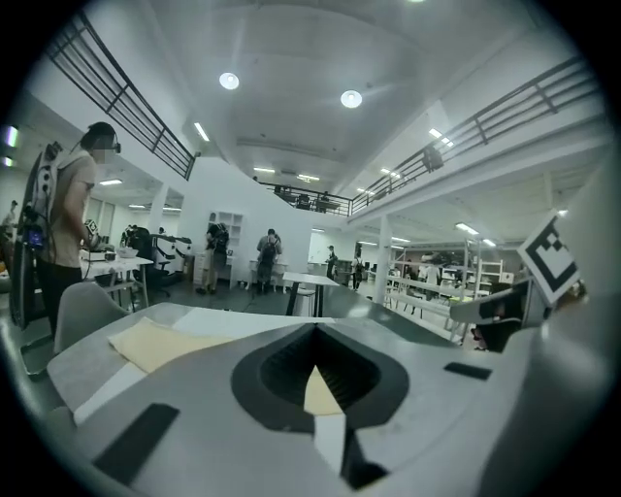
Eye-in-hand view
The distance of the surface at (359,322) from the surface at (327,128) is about 6.47 metres.
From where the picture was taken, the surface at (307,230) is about 4.17 metres away.
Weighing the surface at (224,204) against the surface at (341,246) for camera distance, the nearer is the surface at (224,204).
